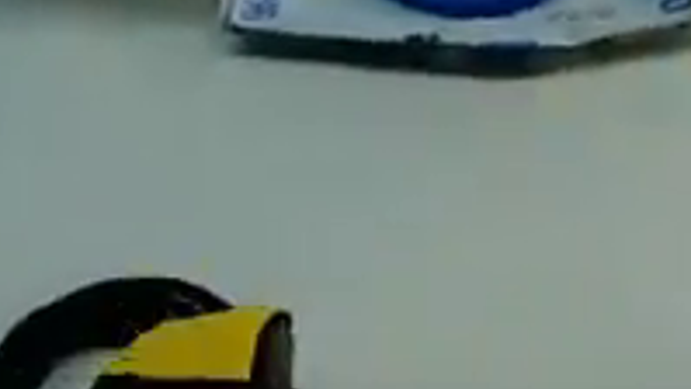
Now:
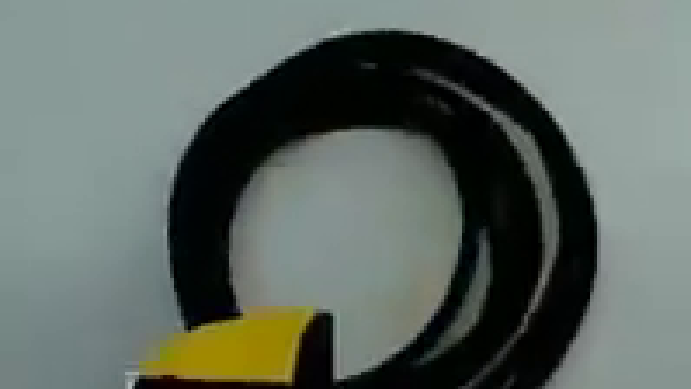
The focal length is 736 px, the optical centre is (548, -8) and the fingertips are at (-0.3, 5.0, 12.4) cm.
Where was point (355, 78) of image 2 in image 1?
[153, 311]
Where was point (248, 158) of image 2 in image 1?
[50, 356]
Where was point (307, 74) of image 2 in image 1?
[108, 301]
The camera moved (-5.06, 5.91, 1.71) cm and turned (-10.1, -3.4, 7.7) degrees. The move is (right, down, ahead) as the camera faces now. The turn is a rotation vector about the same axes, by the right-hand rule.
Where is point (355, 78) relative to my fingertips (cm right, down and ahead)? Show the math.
In image 1: (153, 311)
Lens distortion: too large to triangulate
Estimated depth: about 19.1 cm
Right of the camera = (x - centre x) * depth / focal length = (355 - 548) * 19.1 / 736 = -5.0 cm
Down from the camera = (y - centre y) * depth / focal length = (78 - (-8)) * 19.1 / 736 = 2.2 cm
From the fingertips = (right, down, depth) - fingertips = (-5.0, 2.2, 19.1) - (-0.3, 5.0, 12.4) = (-4.7, -2.8, 6.7) cm
Would the fingertips close on that exact spot? no
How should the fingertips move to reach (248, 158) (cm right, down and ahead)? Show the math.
In image 1: (50, 356)
Lens distortion: too large to triangulate
Estimated depth: about 17.7 cm
Right of the camera: about -7.8 cm
Down from the camera: about 4.3 cm
From the fingertips = (right, down, depth) - fingertips = (-7.8, 4.3, 17.7) - (-0.3, 5.0, 12.4) = (-7.5, -0.7, 5.3) cm
Would the fingertips close on that exact spot? no
